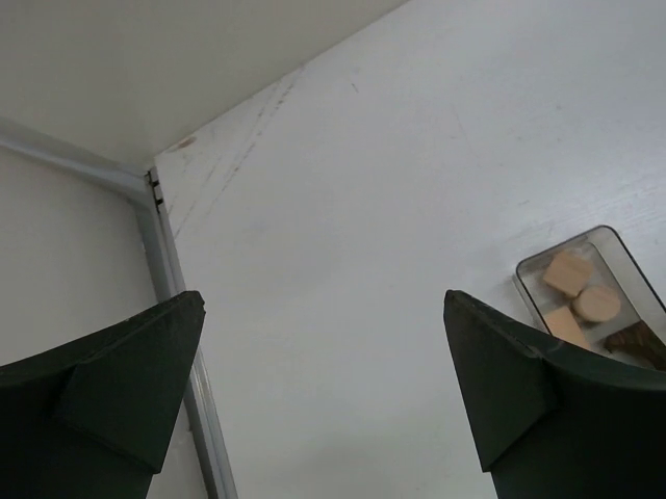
Say which is more distant from the camera: point (x=272, y=150) or point (x=416, y=411). Answer: Point (x=272, y=150).
100 centimetres: is point (x=80, y=293) farther than that from the camera? Answer: No.
Say how far point (x=80, y=293) is from point (x=236, y=266). Answer: 18.6 centimetres.
Which one is farther, camera-wise: point (x=488, y=414) or point (x=224, y=114)? Answer: Point (x=224, y=114).
Checking: how far is point (x=272, y=150) from point (x=224, y=114)? Answer: 9.5 centimetres.
closer one? point (x=236, y=266) / point (x=592, y=178) Answer: Point (x=592, y=178).
Point (x=592, y=178) from point (x=416, y=411), distance? Answer: 27.2 centimetres.
